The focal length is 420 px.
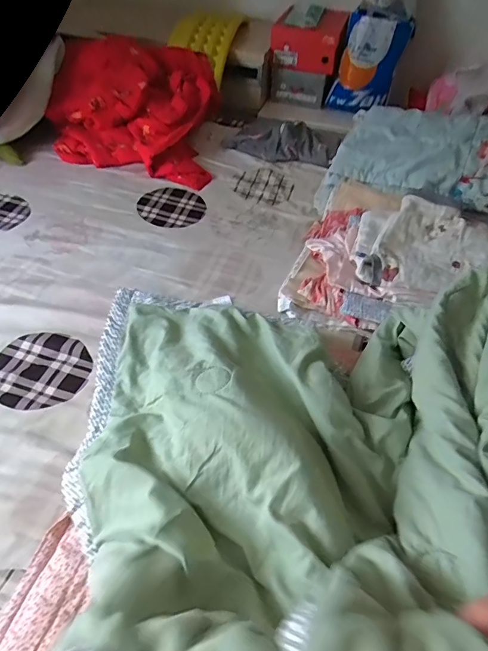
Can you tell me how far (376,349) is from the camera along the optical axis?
73.4 cm

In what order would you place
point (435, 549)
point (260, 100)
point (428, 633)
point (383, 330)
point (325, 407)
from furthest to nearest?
point (260, 100), point (383, 330), point (325, 407), point (435, 549), point (428, 633)

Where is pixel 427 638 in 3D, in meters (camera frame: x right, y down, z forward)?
(0.127, 0.216, 0.291)

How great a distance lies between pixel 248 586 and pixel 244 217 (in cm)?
88.7

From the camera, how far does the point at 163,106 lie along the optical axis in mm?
1337

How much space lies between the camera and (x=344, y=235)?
1.04 meters

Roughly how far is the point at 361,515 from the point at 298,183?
969 millimetres

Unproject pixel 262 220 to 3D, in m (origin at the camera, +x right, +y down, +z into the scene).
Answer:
(0.051, -0.287, 1.146)

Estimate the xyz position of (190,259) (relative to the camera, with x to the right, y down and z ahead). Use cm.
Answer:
(-13.1, -16.2, 103.3)

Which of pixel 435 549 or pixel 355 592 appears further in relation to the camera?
pixel 435 549

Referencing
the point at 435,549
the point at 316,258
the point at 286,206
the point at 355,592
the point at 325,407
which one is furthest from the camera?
the point at 286,206

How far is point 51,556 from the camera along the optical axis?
591 millimetres

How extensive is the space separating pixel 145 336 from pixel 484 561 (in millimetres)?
624

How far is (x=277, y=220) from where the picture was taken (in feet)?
3.69

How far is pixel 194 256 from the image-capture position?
1041mm

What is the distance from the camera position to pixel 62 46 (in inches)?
52.16

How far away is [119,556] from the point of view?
45.0 centimetres

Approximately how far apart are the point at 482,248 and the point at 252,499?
77.2 centimetres

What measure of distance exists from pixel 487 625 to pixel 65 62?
1706mm

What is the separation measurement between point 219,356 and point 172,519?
285mm

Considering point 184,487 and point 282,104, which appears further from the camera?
point 282,104

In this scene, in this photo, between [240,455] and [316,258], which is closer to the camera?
[240,455]

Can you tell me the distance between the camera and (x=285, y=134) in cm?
132.4
